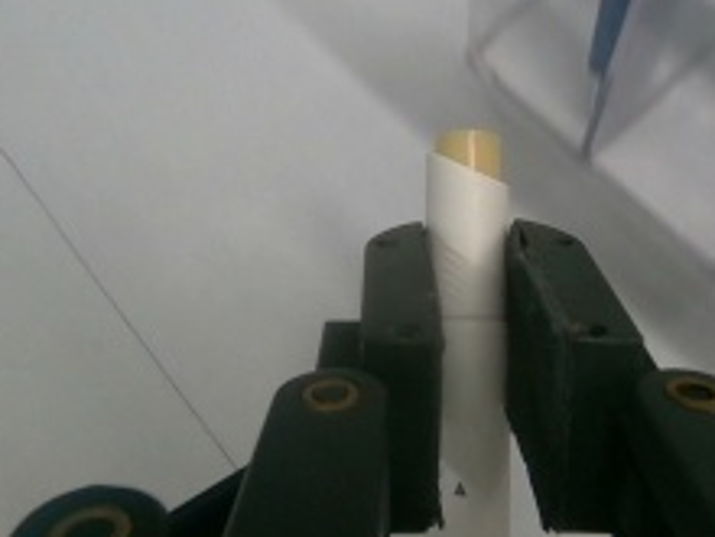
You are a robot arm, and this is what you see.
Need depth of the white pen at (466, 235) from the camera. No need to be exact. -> Roughly 10 cm
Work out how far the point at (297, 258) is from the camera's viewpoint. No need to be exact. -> Roughly 17 cm
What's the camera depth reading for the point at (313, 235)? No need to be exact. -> Roughly 17 cm
